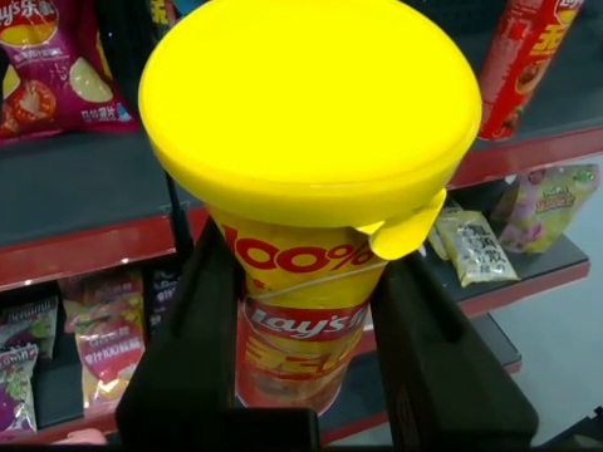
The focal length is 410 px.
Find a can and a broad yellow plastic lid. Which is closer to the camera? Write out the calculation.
Can: pixel (537, 19), depth ≈ 41.8 cm
Broad yellow plastic lid: pixel (310, 111), depth ≈ 6.7 cm
Compare the depths: 6.7 < 41.8
Closer: broad yellow plastic lid
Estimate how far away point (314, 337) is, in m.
0.106
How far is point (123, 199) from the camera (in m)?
0.411
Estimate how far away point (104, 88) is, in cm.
47.3
